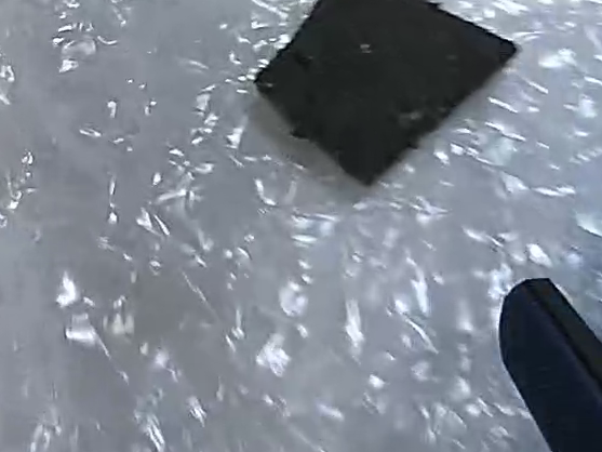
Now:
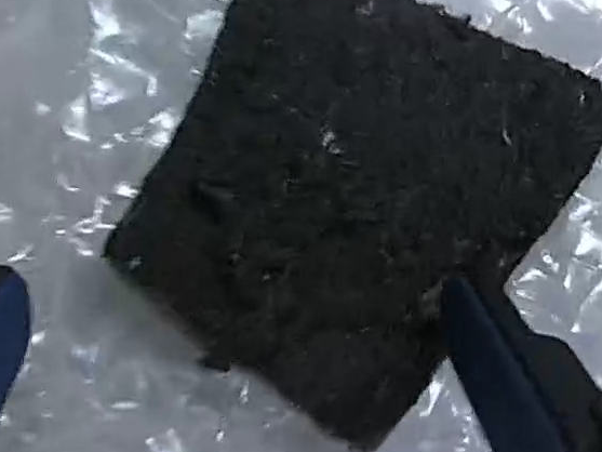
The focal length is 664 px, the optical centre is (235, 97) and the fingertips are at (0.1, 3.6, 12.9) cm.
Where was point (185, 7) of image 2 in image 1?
out of view
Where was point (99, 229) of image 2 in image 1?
[250, 79]
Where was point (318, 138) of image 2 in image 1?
[360, 46]
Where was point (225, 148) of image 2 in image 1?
[315, 42]
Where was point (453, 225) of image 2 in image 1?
[420, 89]
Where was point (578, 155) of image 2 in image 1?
[486, 68]
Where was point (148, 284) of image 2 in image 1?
[272, 97]
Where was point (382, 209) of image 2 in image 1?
[387, 76]
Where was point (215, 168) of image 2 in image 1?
[309, 48]
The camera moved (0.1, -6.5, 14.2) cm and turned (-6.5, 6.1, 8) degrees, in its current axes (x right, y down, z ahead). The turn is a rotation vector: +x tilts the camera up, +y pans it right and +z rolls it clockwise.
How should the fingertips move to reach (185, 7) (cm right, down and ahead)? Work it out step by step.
Match in image 1: out of view, so can't triangulate
Estimated depth ≈ 15.3 cm
Right of the camera = (x - centre x) × depth / focal length = (185 - 235) × 15.3 / 664 = -1.2 cm
Down from the camera = (y - centre y) × depth / focal length = (7 - 97) × 15.3 / 664 = -2.1 cm
From the fingertips = (right, down, depth) - fingertips = (-1.2, -2.1, 15.3) - (0.1, 3.6, 12.9) = (-1.3, -5.7, 2.4) cm
Between the fingers? no
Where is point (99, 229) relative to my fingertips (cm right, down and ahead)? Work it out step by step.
Match in image 1: (250, 79)
Lens distortion: small
Without the rotation = (250, 79) rotated by (6.5, -6.1, -8) degrees = (171, 6)
Shift in y = 6 - 229 = -223 px
Pixels from centre = 6 - 97 = -91 px
Depth = (focal length × move down - pixels from centre × move ahead) / shift = (664 × (-6.5) - (-91) × 14.2) / (-223) = (-4316 - (-1292.2)) / (-223) = -3023.8 / (-223) = 13.6 cm
Right of the camera = (x - centre x) × depth / focal length = (99 - 235) × 13.6 / 664 = -2.8 cm
Down from the camera = (y - centre y) × depth / focal length = (229 - 97) × 13.6 / 664 = 2.7 cm
From the fingertips = (right, down, depth) - fingertips = (-2.8, 2.7, 13.6) - (0.1, 3.6, 12.9) = (-2.9, -0.9, 0.7) cm
Between the fingers? maybe
